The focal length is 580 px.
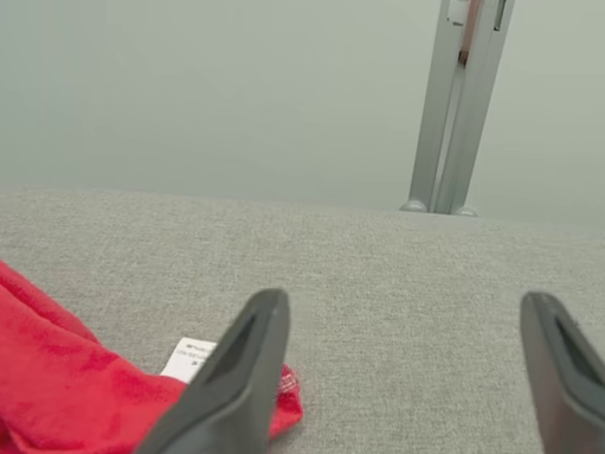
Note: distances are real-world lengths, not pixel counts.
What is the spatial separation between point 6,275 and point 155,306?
77mm

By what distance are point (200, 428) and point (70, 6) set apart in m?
0.691

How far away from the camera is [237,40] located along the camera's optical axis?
0.687 metres

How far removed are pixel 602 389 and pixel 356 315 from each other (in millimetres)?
239

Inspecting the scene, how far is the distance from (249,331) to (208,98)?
65.1 centimetres

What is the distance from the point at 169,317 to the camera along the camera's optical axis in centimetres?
30.4

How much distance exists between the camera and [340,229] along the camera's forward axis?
41.4 cm

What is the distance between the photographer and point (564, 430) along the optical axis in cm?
7.5

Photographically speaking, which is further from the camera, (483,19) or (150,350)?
(483,19)

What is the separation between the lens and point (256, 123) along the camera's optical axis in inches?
28.77

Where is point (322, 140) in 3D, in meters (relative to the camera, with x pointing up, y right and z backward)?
(0.108, 0.027, -0.740)

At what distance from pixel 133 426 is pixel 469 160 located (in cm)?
61.4

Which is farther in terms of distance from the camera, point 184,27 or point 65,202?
point 184,27

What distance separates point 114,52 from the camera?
2.277 ft

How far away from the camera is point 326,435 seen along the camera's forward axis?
23.9 cm

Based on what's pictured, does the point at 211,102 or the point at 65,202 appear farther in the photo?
the point at 211,102

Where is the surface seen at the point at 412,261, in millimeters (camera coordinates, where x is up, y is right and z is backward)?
(-22, 72, -372)

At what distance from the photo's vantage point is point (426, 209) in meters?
0.784

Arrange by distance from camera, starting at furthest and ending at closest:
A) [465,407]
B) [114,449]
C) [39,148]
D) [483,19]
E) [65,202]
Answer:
[39,148] > [483,19] > [65,202] > [465,407] > [114,449]

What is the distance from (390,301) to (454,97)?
458 mm

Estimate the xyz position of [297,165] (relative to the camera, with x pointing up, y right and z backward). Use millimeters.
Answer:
(78, -4, -755)

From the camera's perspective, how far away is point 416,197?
0.774 metres

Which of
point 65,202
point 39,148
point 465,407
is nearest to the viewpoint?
point 465,407
